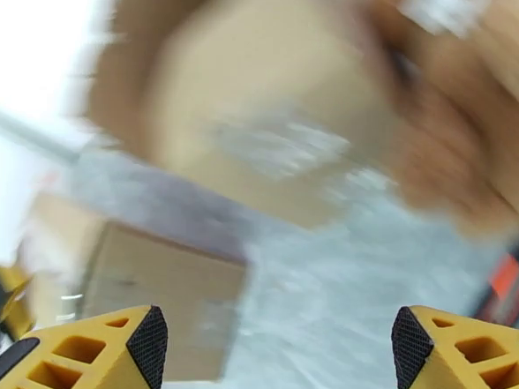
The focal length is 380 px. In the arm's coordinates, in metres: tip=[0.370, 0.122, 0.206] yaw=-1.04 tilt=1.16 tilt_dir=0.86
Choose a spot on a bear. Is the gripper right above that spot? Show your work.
Bear: at (495, 108)
Going straight down, the gripper lands at: (442, 326)
Offset right in the image ≈ 0.072 m
Offset up in the image ≈ 0.098 m
Image right, in the arm's axes = (cos(yaw), sin(yaw)) = (cos(-1.04), sin(-1.04)) = (0.506, -0.862)
Image up, in the arm's axes = (-sin(yaw), cos(yaw)) = (0.862, 0.506)
Move = offset right * image right + offset up * image up = 0.072 * (0.506, -0.862) + 0.098 * (0.862, 0.506) = (0.121, -0.012) m
Target = tip + move = (0.370, 0.122) + (0.121, -0.012) = (0.491, 0.110) m
Length of the move = sqrt(0.121^2 + (-0.012)^2) = 0.122 m
Lined up (within 0.02 m)? 0.122 >= 0.02, so no
